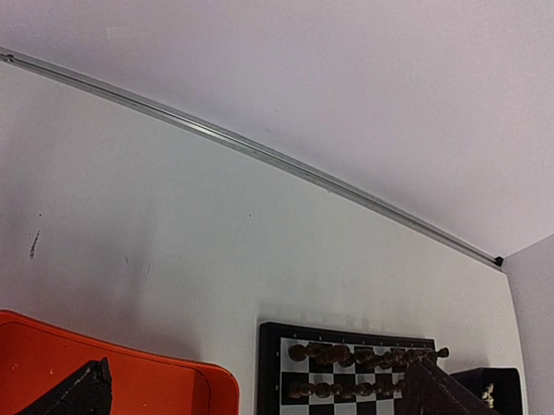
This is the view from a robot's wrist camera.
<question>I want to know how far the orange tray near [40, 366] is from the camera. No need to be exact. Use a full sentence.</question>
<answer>The camera depth at the orange tray near [40, 366] is 0.19 m.</answer>
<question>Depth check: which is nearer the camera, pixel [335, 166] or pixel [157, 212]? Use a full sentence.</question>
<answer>Pixel [335, 166] and pixel [157, 212] differ in depth, and the closer of them is pixel [157, 212].</answer>
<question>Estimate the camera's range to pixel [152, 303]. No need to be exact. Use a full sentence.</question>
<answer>Looking through the camera, pixel [152, 303] is about 0.27 m away.</answer>
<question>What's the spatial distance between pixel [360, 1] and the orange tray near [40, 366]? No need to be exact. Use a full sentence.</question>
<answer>The Euclidean distance from pixel [360, 1] to the orange tray near [40, 366] measures 0.42 m.</answer>
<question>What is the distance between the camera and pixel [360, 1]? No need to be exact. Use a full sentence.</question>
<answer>The z-distance from the camera to pixel [360, 1] is 0.29 m.</answer>
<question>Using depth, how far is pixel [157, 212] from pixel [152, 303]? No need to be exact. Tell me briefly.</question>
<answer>Straight-line distance, pixel [157, 212] to pixel [152, 303]: 0.09 m.</answer>
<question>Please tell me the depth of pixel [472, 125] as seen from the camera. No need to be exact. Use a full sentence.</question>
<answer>The z-distance from the camera to pixel [472, 125] is 0.42 m.</answer>
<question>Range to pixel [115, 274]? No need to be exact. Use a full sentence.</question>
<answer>The distance from the camera to pixel [115, 274] comes out to 0.26 m.</answer>
